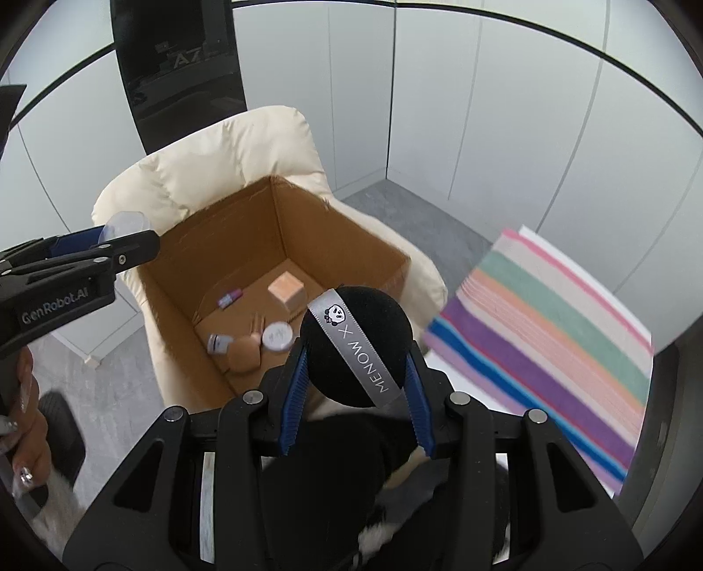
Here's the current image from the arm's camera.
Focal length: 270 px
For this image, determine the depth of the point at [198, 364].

30.3 centimeters

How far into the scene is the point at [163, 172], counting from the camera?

41.1 centimeters

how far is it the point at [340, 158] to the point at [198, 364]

114.0 centimeters

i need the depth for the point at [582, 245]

79.6 centimeters

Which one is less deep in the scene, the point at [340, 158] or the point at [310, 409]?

The point at [310, 409]

